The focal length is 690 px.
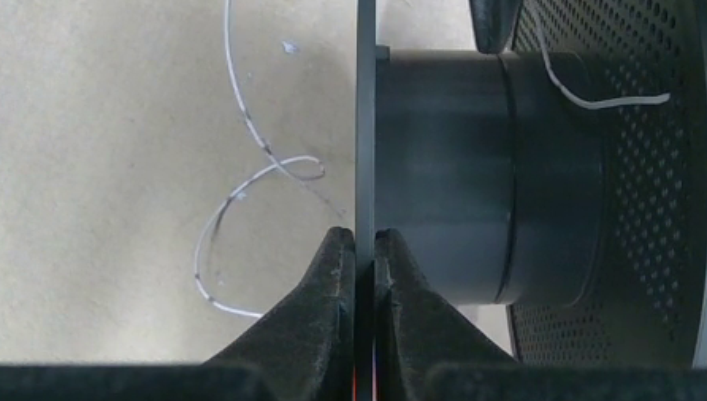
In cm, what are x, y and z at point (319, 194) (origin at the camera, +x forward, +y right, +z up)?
(31.7, -1.5, 0.3)

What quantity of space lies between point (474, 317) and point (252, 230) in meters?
0.114

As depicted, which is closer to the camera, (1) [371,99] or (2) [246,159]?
(1) [371,99]

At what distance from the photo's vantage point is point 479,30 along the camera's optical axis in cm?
13.9

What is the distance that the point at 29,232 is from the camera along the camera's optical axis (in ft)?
0.933

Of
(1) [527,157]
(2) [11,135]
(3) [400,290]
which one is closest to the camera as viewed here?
(3) [400,290]

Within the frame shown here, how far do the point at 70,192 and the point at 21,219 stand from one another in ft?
0.071

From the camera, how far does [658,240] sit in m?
0.148

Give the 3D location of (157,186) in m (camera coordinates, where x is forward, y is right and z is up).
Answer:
(0.298, -0.084, 0.006)

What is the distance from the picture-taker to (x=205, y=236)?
30.3 cm

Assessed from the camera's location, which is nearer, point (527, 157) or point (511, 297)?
point (527, 157)

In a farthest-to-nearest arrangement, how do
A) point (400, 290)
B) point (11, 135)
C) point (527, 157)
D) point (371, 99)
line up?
point (11, 135), point (527, 157), point (371, 99), point (400, 290)

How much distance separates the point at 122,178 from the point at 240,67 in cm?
7.1

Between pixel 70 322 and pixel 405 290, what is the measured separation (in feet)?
0.729

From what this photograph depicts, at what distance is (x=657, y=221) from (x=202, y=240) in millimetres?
203

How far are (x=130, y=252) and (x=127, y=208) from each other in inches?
0.74

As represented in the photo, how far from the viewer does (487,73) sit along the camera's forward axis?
0.652ft

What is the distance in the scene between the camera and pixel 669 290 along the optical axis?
0.144 metres

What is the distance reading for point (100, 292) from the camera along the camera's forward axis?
29.0 cm

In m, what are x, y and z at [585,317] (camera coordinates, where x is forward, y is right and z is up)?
(0.185, 0.063, -0.032)

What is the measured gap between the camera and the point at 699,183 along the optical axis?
0.434ft

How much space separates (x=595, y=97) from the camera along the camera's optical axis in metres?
0.172

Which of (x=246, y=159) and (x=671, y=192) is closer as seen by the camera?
(x=671, y=192)
